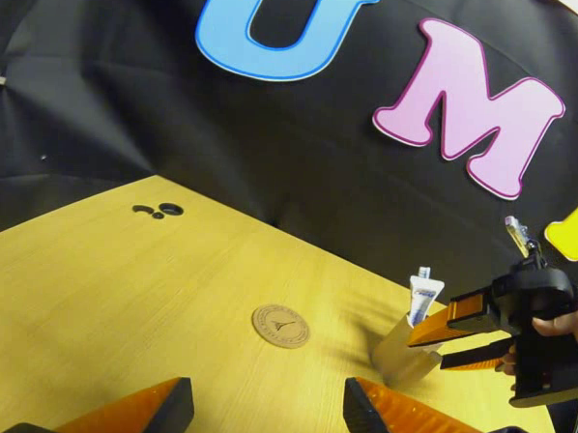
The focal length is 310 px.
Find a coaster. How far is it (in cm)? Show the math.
Position in the image: (280, 325)
Opposite edges: (252, 312), (308, 340)
Span in the image = √((308 - 252)² + (340 - 312)²) = 63 px
Actual span ≈ 9.3 cm
Distance from the camera = focal length · actual span / span in the image = 310 · 9.3 / 63 = 45.8 cm
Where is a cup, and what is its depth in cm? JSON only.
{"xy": [400, 361], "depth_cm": 39.4}
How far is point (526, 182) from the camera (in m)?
0.489
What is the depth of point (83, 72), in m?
0.510
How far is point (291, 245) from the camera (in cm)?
68.9
